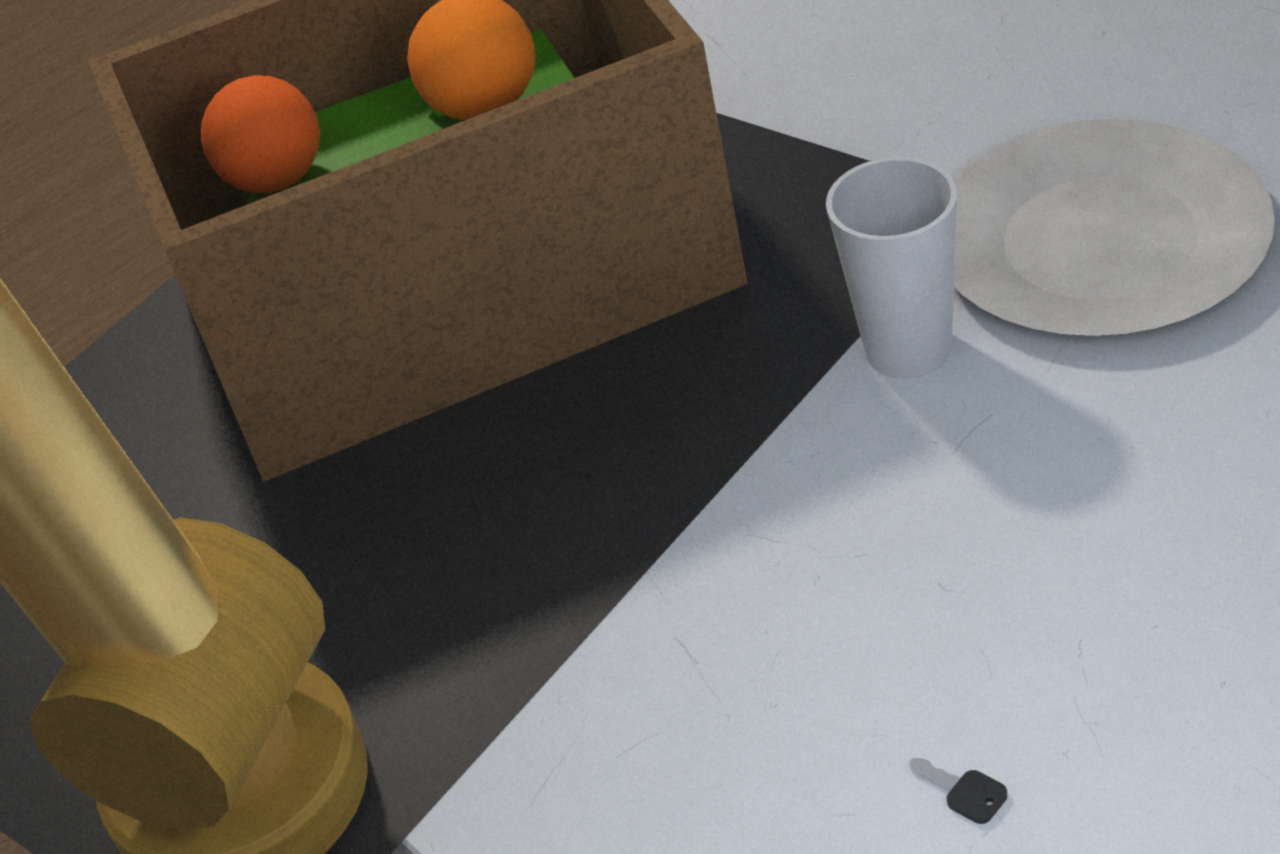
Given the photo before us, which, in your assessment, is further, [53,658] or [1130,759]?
[53,658]

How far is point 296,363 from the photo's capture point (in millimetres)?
1158

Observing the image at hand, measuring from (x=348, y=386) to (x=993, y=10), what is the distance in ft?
1.684

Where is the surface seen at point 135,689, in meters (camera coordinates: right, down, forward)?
(-0.215, 0.112, 0.916)

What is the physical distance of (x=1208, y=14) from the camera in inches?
53.46

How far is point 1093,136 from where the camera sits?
1.270 m

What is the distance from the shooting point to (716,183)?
47.02 inches

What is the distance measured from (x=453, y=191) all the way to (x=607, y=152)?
87mm

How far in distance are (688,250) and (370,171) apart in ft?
0.669

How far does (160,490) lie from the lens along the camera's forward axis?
1.210m

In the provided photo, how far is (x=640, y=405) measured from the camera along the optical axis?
3.908 ft

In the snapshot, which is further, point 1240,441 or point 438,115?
point 438,115

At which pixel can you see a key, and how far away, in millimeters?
(965,790), 969 millimeters

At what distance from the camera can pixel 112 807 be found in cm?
98.2

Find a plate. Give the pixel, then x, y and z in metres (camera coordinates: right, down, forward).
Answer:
[1107,227], at (0.267, -0.114, 1.223)

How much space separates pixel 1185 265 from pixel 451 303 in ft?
1.333

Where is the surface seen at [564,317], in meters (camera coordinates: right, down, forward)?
(-0.043, -0.062, 1.211)

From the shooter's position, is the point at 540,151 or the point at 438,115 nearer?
the point at 540,151

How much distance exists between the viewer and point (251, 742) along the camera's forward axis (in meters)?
0.951
